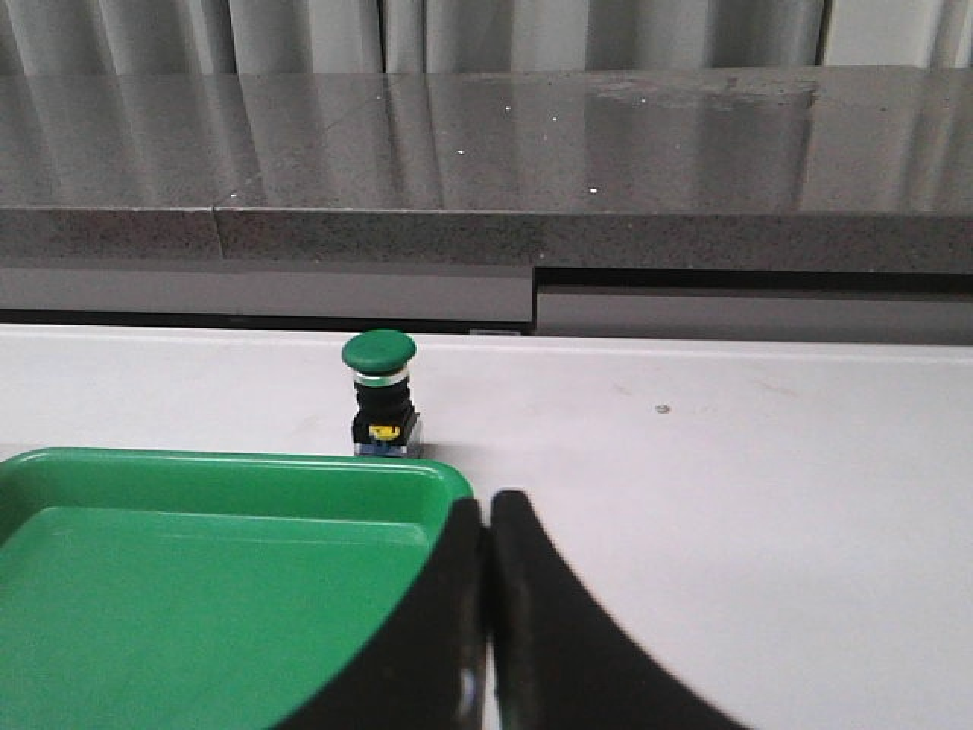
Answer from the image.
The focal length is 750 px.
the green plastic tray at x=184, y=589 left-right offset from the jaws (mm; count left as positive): 140
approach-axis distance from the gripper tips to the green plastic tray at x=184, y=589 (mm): 184
